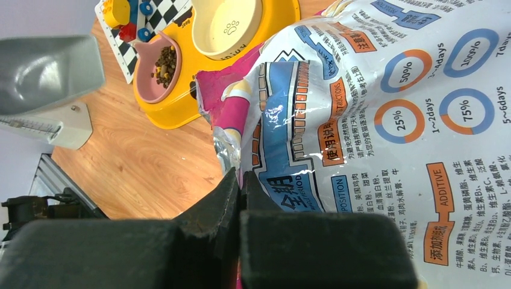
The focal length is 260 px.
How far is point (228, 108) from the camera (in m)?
0.13
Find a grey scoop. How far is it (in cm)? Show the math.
Location: (52, 72)
Edge pixels: (50, 37), (52, 107)
Span in the image = √((52 - 50)² + (107 - 37)²) = 70 px
True span ≈ 7.3 cm
Distance = focal length · true span / span in the image = 260 · 7.3 / 70 = 27.1 cm
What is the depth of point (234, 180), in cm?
12.1
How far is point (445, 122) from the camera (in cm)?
14.0
